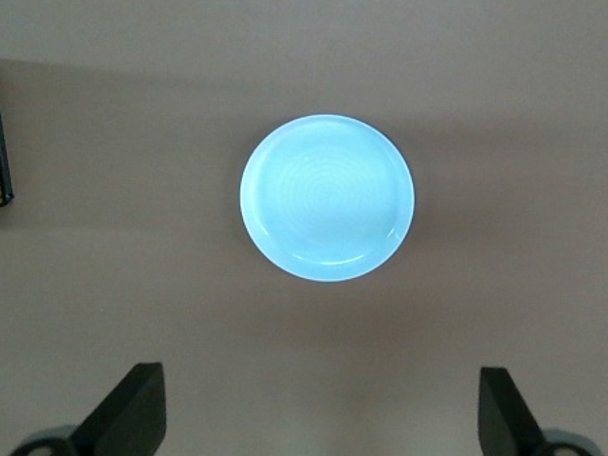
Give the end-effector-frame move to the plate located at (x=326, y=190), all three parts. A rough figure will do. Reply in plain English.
24 millimetres to the left, 7 millimetres up and 417 millimetres forward in the gripper frame.
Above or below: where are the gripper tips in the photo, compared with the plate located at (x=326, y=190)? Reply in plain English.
In the photo, the gripper tips are below the plate located at (x=326, y=190).
